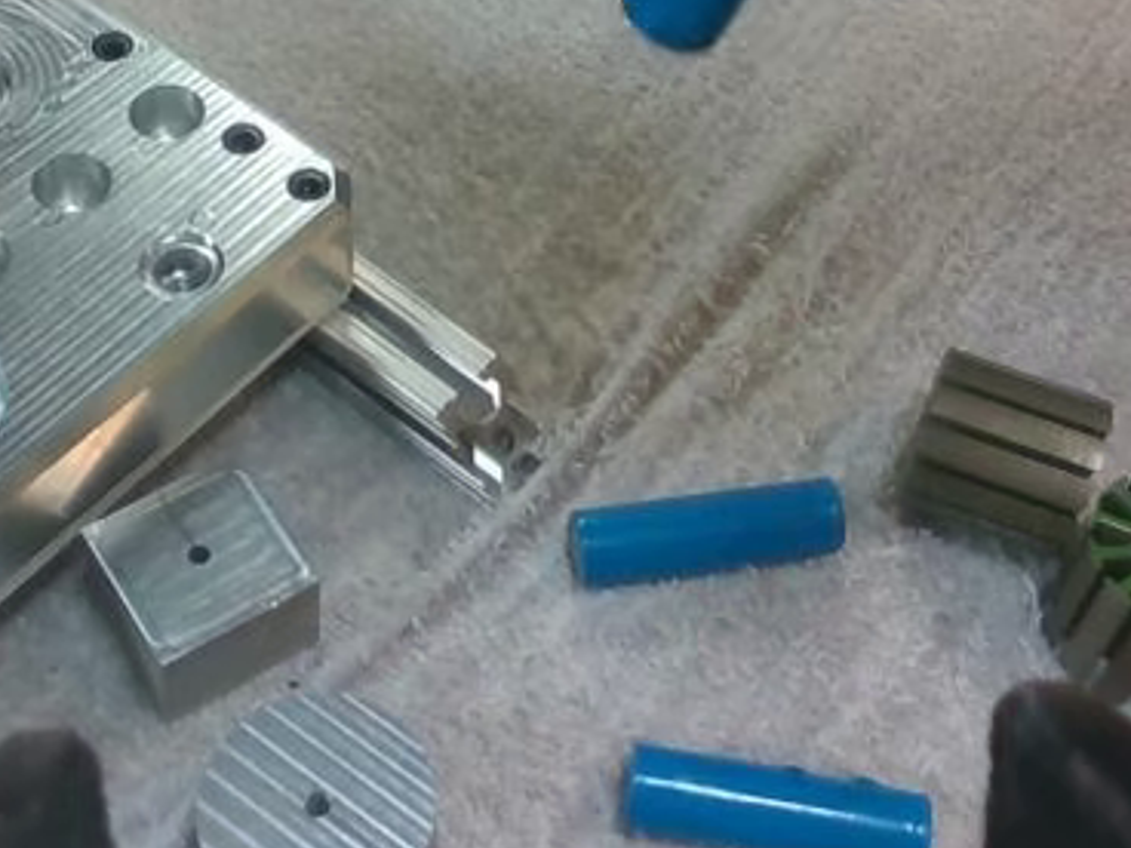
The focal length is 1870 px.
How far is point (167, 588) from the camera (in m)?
0.41
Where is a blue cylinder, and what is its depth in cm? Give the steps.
Pixel: (797, 815)
Opposite edges: (626, 786), (929, 838)
Apparent span = sqrt((929 - 626)**2 + (838 - 786)**2) = 307 px
True span ~ 6.5 cm
Distance = focal length * true span / apparent span = 1870 * 6.5 / 307 = 39.6 cm
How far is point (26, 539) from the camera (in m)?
0.41
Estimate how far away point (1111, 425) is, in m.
0.48
